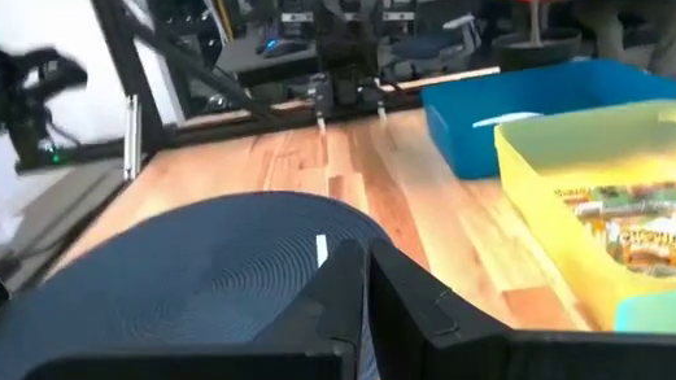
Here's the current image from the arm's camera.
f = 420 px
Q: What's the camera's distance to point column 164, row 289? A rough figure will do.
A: 0.39m.
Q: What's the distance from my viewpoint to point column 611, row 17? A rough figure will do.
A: 2.63m.
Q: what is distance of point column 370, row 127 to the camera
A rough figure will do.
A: 0.70m.
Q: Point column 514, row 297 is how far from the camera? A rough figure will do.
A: 0.33m.
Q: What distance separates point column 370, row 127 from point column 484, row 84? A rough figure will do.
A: 0.19m.
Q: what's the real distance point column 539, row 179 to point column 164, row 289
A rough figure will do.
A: 0.35m.
